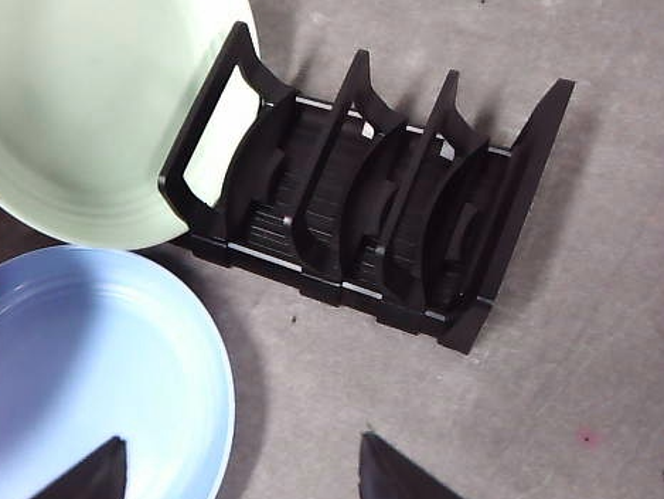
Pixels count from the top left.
### The black rack located at (390, 219) or the blue plate located at (104, 348): which is farther from the fingertips of the gripper?
The blue plate.

### Horizontally in the frame, is the hand to the right or left of the green plate located at (60, 74)?
Right.

### Can you tell me whether moving the gripper 100 millimeters forward would bring its fingertips beyond the green plate located at (60, 74)?
No.

